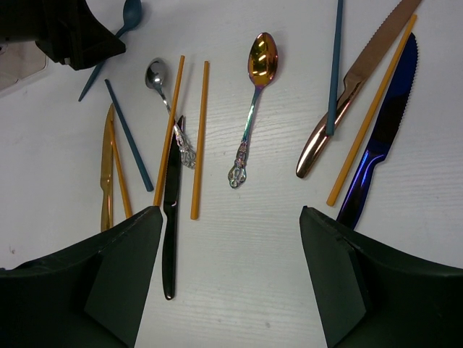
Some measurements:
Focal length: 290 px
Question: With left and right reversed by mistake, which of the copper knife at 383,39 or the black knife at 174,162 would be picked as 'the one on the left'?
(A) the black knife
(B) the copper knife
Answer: (B) the copper knife

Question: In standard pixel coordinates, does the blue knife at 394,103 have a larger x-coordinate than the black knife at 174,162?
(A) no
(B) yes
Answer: (B) yes

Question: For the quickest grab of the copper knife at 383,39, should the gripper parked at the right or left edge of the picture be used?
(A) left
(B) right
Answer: (B) right

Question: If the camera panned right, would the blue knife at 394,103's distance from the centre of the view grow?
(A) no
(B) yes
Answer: (A) no

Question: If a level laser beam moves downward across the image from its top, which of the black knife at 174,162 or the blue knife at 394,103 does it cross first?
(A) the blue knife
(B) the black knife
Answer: (A) the blue knife

